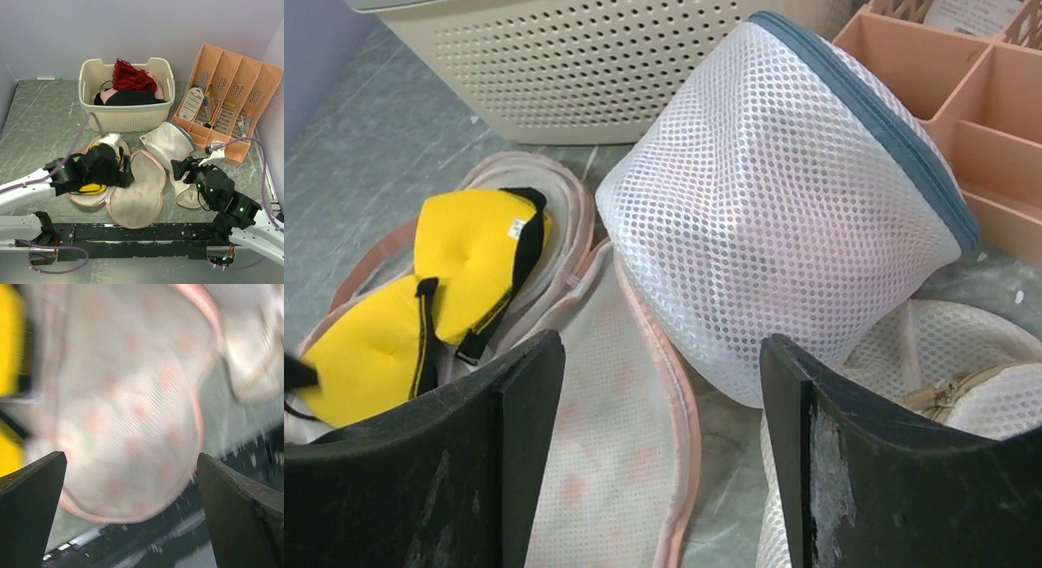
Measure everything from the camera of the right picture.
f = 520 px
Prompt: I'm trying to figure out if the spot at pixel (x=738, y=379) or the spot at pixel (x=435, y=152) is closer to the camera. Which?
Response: spot at pixel (x=738, y=379)

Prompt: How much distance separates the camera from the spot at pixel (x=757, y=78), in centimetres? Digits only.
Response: 22.1

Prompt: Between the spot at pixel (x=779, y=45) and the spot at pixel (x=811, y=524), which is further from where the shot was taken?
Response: spot at pixel (x=779, y=45)

